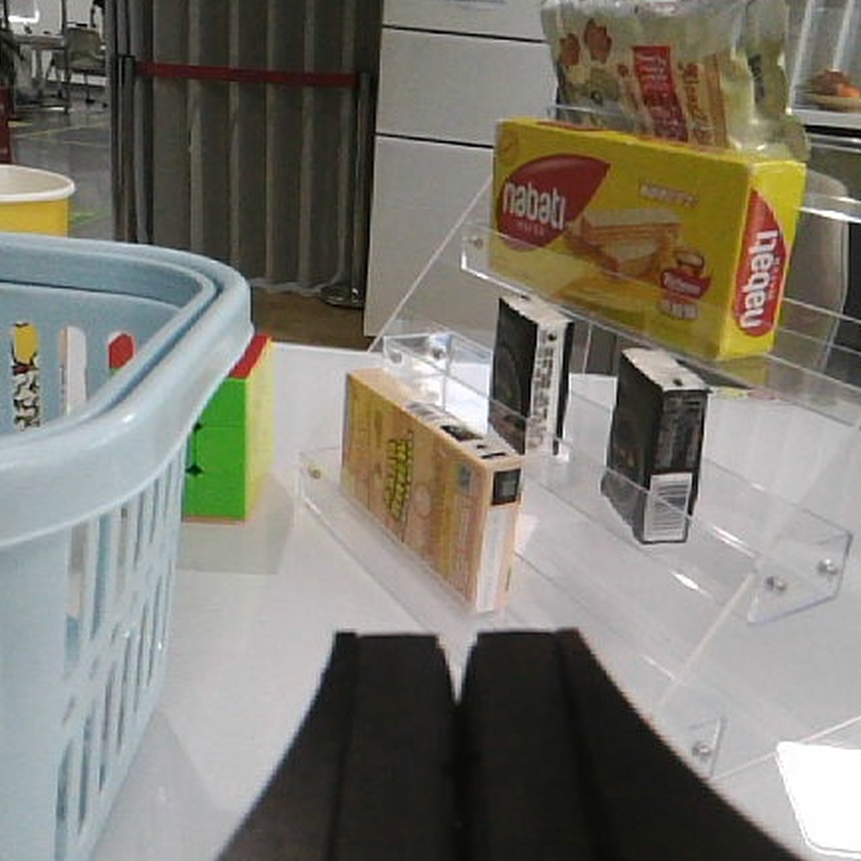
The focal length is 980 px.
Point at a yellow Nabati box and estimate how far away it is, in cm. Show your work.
Position in the image: (655, 235)
Edges: (624, 324), (653, 140)
Size in the image = √((653 - 624)² + (324 - 140)²) = 186 px
Real size ≈ 9.2 cm
Depth = focal length · real size / size in the image = 980 · 9.2 / 186 = 48.5 cm
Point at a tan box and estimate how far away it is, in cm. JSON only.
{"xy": [438, 482], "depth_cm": 50.8}
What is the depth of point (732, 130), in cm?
47.0
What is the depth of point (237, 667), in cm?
45.2
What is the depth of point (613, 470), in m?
0.454
